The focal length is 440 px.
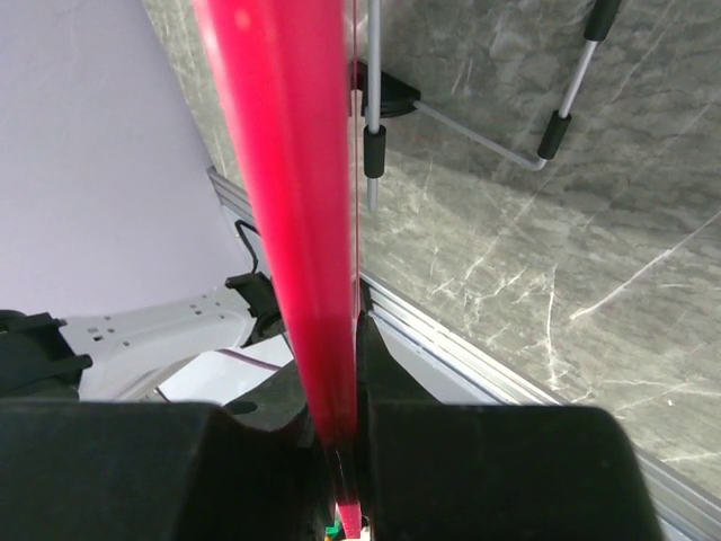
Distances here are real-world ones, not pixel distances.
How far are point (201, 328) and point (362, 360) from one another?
0.396 m

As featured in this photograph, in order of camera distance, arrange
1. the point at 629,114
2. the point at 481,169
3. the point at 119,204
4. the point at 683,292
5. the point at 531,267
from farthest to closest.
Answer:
the point at 119,204
the point at 531,267
the point at 481,169
the point at 683,292
the point at 629,114

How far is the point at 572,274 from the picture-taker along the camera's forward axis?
301 millimetres

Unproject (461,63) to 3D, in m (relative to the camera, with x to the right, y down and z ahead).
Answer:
(0.056, -0.124, 0.267)

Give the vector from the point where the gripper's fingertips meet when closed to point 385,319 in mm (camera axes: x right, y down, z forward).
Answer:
(26, 48, 430)

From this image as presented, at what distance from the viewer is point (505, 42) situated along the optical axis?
0.239m

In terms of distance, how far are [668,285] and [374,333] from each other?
0.703 ft

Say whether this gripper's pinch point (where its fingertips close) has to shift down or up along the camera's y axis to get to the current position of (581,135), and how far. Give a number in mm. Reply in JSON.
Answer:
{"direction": "up", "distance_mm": 90}

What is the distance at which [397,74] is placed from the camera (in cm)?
31.1

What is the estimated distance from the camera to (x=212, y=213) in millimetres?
809

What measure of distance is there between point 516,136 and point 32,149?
24.49 inches

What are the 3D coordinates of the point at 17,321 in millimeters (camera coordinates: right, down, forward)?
(-282, 43, 351)

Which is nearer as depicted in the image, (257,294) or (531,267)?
(531,267)

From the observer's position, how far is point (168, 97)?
0.657 meters

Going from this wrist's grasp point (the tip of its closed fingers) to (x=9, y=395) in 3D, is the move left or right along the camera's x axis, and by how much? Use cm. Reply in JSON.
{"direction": "left", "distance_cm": 24.8}

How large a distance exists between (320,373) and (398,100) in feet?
0.906

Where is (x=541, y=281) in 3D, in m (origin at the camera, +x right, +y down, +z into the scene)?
(0.127, 0.010, 0.327)

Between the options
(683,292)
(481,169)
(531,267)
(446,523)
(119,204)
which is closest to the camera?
(446,523)

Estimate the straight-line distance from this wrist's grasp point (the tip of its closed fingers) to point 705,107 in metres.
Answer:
0.180

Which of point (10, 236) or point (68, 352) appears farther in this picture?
point (10, 236)

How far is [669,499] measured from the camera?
36.5cm

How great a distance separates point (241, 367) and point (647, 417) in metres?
0.852

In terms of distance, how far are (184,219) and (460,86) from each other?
2.071 ft

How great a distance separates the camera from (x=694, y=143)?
0.201 meters

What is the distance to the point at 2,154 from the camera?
561 millimetres

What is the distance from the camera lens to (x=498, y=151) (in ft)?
0.937

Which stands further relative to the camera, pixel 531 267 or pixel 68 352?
pixel 68 352
